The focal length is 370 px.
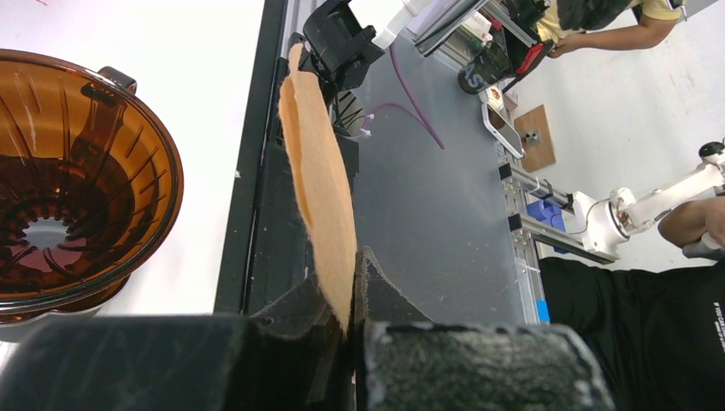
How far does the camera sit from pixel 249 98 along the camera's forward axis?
471 mm

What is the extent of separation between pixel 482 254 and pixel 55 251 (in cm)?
59.6

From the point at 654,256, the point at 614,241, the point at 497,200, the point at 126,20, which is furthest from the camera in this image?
the point at 654,256

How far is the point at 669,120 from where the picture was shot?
6.242 feet

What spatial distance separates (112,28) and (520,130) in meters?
2.676

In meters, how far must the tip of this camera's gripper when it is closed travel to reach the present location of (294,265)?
0.289

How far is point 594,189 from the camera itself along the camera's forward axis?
2.108 m

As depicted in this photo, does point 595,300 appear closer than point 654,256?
Yes

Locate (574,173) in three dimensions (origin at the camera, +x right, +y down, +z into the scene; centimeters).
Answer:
(125.5, -21.8, 222.9)

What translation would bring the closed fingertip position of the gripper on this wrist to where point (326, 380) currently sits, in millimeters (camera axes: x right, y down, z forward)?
(-3, 15, -82)

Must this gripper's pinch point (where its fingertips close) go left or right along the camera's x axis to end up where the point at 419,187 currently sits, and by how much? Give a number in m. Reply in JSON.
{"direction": "right", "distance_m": 0.091}

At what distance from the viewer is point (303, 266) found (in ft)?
1.409

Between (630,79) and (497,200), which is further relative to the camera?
(630,79)

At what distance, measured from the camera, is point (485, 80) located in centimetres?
80.1

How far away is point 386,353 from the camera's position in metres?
0.032

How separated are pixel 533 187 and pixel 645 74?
1.862 metres

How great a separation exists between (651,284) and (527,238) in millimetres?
453

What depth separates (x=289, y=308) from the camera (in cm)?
8.3

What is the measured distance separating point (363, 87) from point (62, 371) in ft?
2.054

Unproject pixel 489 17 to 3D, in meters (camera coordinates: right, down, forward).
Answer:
(0.381, -0.598, 1.148)

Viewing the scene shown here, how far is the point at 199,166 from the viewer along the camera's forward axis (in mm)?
398

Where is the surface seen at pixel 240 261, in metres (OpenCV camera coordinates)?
(-0.134, 0.055, 0.391)

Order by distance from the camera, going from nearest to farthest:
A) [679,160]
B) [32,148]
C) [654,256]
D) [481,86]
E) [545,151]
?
1. [32,148]
2. [481,86]
3. [654,256]
4. [679,160]
5. [545,151]

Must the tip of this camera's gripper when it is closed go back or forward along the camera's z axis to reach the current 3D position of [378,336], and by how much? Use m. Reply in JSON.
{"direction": "back", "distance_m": 0.116}

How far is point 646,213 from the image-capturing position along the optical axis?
829 mm

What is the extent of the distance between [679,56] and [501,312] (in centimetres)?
219.3

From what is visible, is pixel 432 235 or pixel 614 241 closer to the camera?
pixel 432 235
